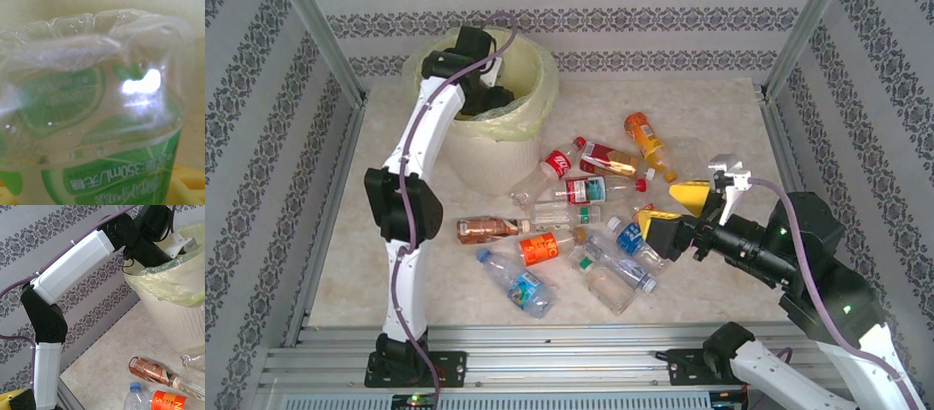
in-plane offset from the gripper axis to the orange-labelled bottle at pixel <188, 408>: right: 13.0 centimetres, then down: 27.5 centimetres
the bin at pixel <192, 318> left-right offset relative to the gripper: right: 16.1 centimetres
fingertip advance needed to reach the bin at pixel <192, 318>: 37.2 centimetres
